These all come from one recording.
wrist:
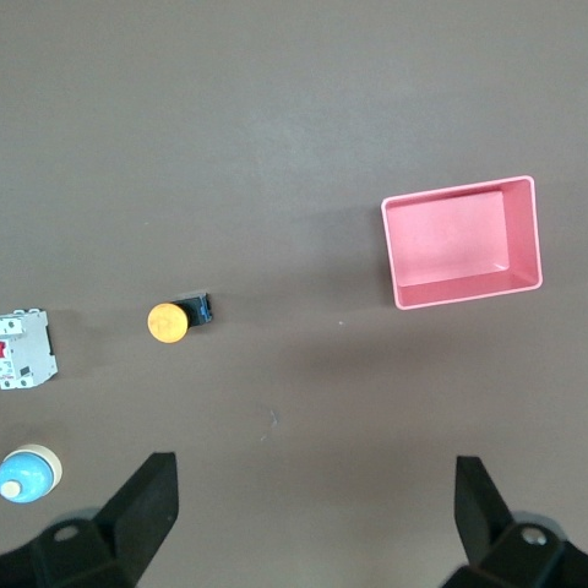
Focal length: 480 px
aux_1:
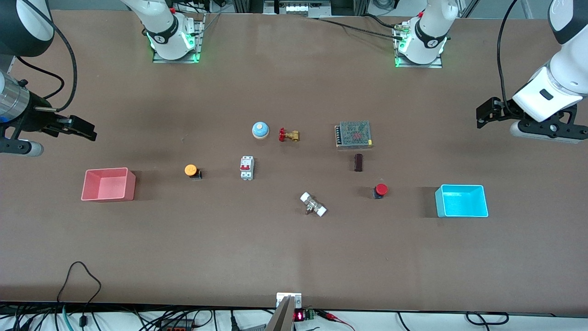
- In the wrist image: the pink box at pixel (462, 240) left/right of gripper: right
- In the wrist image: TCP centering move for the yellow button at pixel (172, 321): left 6.2 in / up 0.1 in
